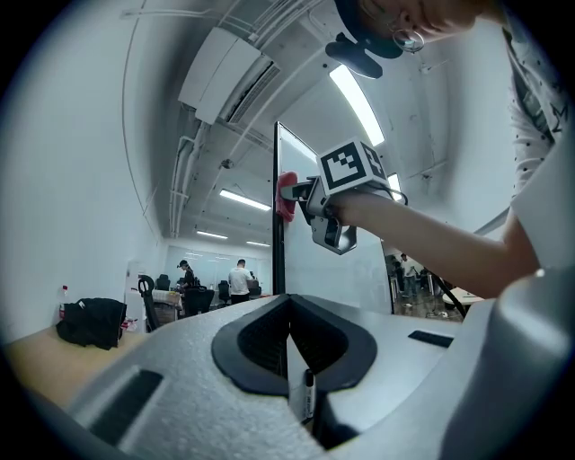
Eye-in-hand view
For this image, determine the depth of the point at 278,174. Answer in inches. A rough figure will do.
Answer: It's about 13 inches away.
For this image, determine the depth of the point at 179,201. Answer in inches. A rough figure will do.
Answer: It's about 101 inches away.
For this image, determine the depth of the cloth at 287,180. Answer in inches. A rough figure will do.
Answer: It's about 11 inches away.
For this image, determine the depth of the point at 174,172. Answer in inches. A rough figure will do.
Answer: It's about 69 inches away.
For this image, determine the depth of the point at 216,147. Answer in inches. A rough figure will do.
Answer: It's about 92 inches away.
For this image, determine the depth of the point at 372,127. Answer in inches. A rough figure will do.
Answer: It's about 51 inches away.
